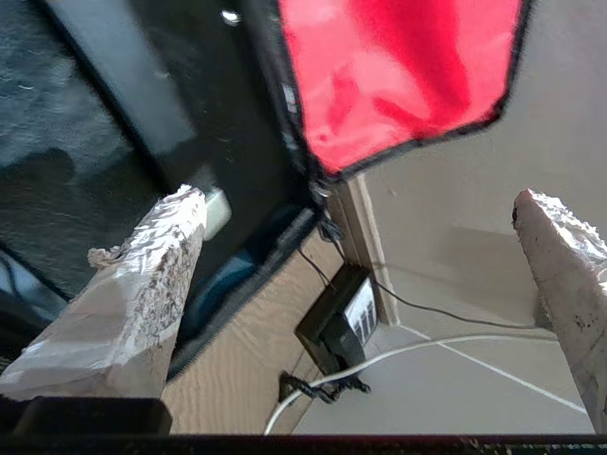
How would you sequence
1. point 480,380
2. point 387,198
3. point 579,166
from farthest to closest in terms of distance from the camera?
point 480,380 → point 387,198 → point 579,166

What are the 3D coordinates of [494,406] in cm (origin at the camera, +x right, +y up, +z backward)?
(33.6, -31.8, -69.6)

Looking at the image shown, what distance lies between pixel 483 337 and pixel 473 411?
0.473 ft

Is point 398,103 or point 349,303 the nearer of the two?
point 398,103

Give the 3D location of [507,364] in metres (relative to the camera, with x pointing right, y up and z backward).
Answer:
(0.361, -0.244, -0.697)

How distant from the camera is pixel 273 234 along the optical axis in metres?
0.312

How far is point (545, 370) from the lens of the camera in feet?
2.066

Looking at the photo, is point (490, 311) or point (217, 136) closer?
point (217, 136)

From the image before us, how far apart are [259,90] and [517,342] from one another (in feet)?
1.869

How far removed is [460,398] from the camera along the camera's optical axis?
2.381 feet

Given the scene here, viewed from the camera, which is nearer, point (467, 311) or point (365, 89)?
point (365, 89)

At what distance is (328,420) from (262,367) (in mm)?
232

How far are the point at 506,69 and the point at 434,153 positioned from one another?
0.451ft

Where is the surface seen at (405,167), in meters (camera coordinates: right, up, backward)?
(0.121, 0.072, -0.481)

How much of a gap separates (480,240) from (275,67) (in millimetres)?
348

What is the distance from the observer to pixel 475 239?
0.497 m

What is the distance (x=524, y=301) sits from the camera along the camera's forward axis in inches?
20.78

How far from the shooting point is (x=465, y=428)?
0.691m

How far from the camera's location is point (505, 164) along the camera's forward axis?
1.268 ft

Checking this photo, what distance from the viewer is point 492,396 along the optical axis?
707mm

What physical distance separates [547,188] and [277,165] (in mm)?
262

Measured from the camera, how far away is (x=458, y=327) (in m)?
0.709

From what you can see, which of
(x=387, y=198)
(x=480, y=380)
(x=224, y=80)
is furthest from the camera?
(x=480, y=380)
